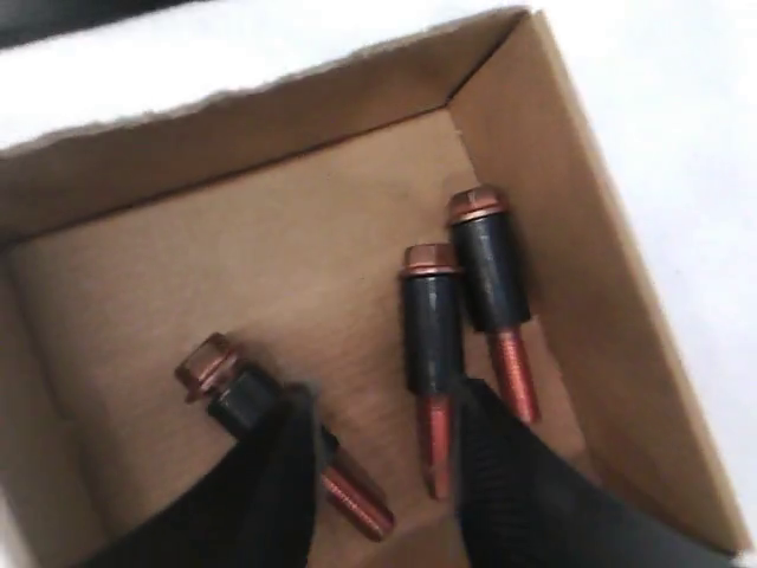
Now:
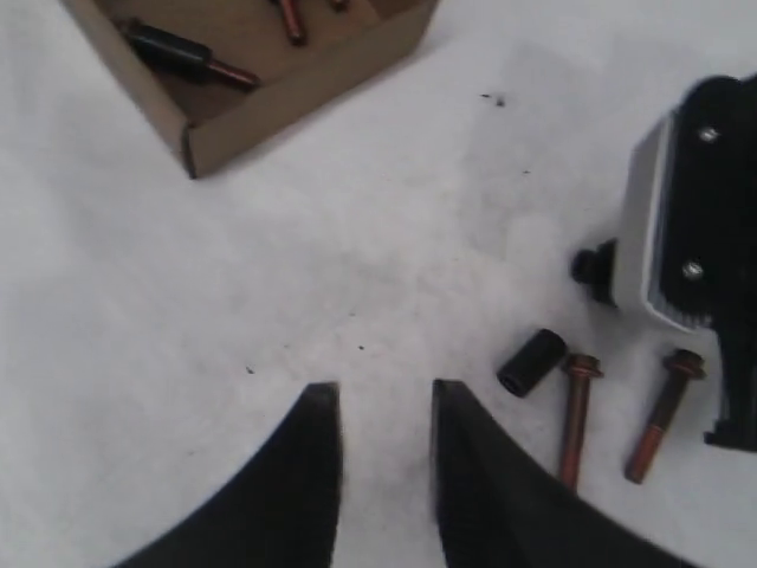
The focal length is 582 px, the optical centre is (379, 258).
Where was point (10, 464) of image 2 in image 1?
out of view
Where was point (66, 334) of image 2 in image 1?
out of view
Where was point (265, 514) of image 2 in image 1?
on the gripper
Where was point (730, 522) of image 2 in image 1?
out of view
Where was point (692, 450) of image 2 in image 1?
out of view
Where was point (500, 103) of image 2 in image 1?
out of view
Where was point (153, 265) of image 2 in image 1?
out of view
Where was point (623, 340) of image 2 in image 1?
out of view
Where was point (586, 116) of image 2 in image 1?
out of view
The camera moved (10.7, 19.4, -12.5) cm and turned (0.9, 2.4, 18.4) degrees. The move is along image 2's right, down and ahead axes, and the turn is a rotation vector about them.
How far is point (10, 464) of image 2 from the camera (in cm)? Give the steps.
Same point in image 1: out of view, so can't triangulate
Depth by eye ≈ 23.0 cm
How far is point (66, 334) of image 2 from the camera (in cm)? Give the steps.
Same point in image 1: out of view, so can't triangulate
Depth by eye ≈ 24.8 cm
